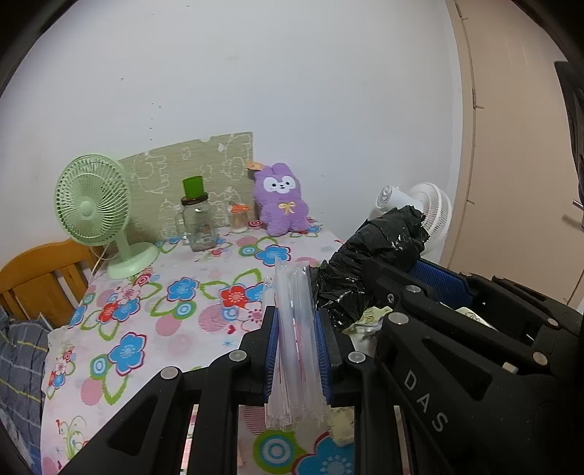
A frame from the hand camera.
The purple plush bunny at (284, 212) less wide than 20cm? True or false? true
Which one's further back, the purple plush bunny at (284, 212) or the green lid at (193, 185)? It would be the purple plush bunny.
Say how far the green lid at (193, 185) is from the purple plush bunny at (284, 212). About 24.8cm apart.
